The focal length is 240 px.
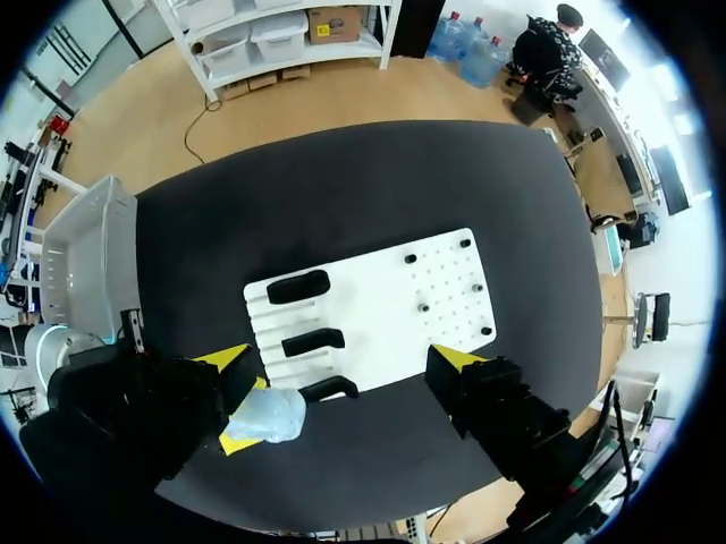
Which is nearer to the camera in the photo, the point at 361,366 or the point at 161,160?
the point at 361,366

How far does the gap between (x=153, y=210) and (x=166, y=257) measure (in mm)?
87

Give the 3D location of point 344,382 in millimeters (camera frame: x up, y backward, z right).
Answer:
(-126, -234, -5)

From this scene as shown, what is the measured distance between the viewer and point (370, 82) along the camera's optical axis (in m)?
1.186

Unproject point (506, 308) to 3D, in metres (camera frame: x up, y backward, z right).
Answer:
(-0.063, -0.284, 0.223)

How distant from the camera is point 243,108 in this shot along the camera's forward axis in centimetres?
112.6

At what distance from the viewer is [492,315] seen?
280 mm

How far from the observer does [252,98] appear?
113.8 cm

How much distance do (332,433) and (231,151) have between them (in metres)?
1.331

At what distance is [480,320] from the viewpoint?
0.899 feet

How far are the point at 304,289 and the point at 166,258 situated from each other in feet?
0.715

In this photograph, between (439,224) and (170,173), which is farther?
(170,173)

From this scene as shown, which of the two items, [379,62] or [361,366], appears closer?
[361,366]

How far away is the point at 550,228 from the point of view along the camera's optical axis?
1.003ft

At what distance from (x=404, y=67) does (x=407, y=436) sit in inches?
75.25

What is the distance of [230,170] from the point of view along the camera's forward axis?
0.945ft

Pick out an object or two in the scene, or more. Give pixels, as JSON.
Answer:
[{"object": "basket", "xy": [91, 245]}, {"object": "case", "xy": [267, 414]}]

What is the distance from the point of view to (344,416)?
25.7cm
